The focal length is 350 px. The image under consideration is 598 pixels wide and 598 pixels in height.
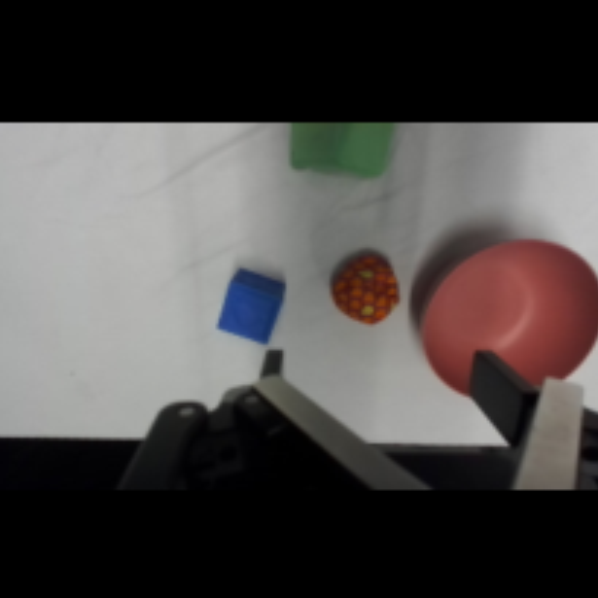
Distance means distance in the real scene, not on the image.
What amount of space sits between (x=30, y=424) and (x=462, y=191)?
61.9 cm

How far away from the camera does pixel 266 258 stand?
40.0 centimetres

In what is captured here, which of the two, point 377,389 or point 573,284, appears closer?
point 573,284

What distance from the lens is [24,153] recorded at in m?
0.378

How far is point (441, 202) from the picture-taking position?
1.226 feet

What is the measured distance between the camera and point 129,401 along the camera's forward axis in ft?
1.531

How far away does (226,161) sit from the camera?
0.372m

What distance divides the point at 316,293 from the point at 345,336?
0.066 metres

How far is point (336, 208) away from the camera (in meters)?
0.380

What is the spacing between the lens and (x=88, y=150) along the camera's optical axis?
374 mm

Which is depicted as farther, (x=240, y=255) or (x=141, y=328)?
(x=141, y=328)

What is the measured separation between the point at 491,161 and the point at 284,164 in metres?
0.211

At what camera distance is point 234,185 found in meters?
0.378

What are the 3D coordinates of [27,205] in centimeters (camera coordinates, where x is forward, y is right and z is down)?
(39.4, -29.4, -10.1)

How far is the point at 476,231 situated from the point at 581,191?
0.110 m

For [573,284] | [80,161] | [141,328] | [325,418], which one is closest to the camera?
[325,418]

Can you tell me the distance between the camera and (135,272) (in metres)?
0.412

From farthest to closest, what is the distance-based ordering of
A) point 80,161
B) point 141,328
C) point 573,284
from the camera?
1. point 141,328
2. point 80,161
3. point 573,284

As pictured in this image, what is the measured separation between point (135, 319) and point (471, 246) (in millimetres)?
397

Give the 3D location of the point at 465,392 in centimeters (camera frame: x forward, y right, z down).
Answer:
(37.2, 17.9, 10.1)

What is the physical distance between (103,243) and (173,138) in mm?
141

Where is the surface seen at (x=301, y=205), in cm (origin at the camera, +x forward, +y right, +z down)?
(38.1, 0.3, -10.0)

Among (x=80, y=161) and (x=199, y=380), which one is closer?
(x=80, y=161)
